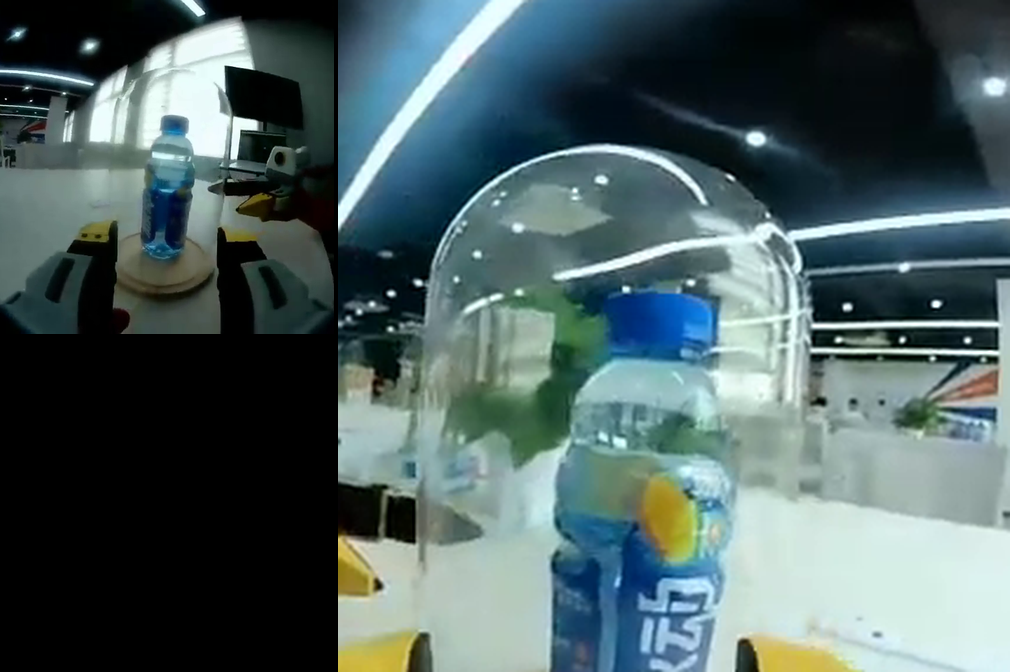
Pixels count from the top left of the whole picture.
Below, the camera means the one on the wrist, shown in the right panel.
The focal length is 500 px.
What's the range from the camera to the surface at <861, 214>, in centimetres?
397.8 cm
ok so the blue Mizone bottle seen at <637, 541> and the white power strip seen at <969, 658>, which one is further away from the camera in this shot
the white power strip
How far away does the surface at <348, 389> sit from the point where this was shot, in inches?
128.5 in
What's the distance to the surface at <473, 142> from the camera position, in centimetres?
328.9 cm
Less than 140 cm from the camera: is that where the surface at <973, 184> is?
nope
